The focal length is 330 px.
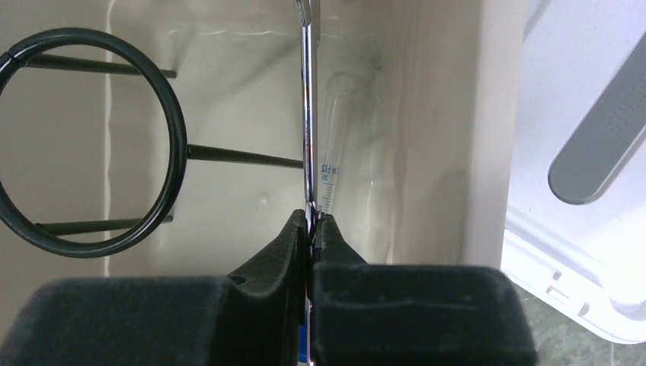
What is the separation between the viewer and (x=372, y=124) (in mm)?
231

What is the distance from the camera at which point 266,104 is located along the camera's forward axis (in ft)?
0.78

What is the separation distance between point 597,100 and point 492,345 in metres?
0.24

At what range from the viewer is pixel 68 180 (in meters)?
0.18

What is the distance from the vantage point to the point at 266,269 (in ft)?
0.28

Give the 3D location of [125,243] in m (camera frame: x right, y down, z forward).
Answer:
(-0.073, 0.022, 0.118)

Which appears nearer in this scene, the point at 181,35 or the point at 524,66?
the point at 524,66

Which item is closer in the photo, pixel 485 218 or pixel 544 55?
pixel 485 218

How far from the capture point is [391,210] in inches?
9.15

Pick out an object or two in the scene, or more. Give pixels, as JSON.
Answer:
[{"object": "black ring stand", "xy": [179, 144]}]

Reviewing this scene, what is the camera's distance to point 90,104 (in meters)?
0.19

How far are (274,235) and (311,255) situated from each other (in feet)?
0.47

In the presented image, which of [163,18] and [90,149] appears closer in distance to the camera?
[90,149]

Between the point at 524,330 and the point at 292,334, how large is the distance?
0.05 m

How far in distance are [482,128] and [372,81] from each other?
0.15m

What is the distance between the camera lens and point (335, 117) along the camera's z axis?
0.23 m

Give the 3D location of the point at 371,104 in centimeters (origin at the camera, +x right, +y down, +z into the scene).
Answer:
(2.9, -5.4, 23.0)

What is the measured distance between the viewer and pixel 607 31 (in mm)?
202
